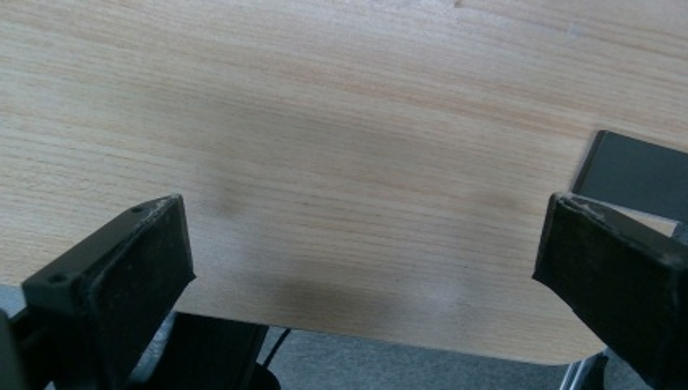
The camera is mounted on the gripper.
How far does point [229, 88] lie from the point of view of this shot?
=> 9.8 cm.
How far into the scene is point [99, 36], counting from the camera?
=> Roughly 9.3 cm from the viewpoint.
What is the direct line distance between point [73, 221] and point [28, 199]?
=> Around 1.4 cm, point to point.
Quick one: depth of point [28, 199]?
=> Depth: 10.5 cm.
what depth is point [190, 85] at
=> It's about 9.7 cm away.
